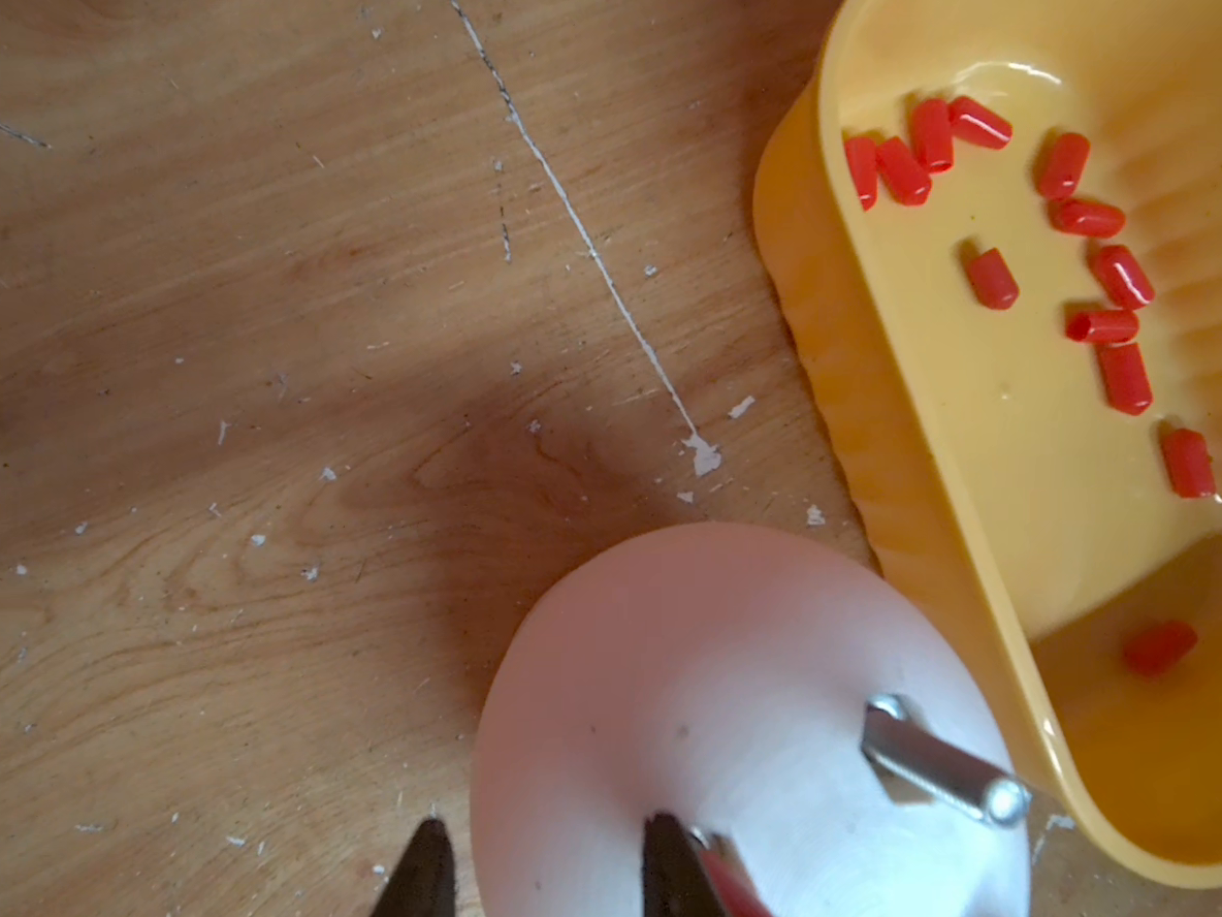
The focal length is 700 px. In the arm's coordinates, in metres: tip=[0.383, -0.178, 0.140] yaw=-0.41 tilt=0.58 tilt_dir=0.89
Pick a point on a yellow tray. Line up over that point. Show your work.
Yellow tray: at (1111, 7)
Spot straight below the gripper: (508, 761)
Error right in the picture ≈ 0.203 m
Error up in the picture ≈ 0.198 m
Picture right, in the arm's axes = (cos(yaw), sin(yaw)) = (cos(-0.41), sin(-0.41)) = (0.917, -0.399)
Picture up, in the arm's axes = (-sin(yaw), cos(yaw)) = (0.399, 0.917)
Move = error right · picture right + error up · picture up = 0.203 · (0.917, -0.399) + 0.198 · (0.399, 0.917) = (0.265, 0.101) m
Goal = tip + move = (0.383, -0.178) + (0.265, 0.101) = (0.648, -0.077) m
Distance to move = √(0.265² + 0.101²) = 0.284 m
Lined up to begin with (within 0.02 m)? 0.284 ≥ 0.02, so no
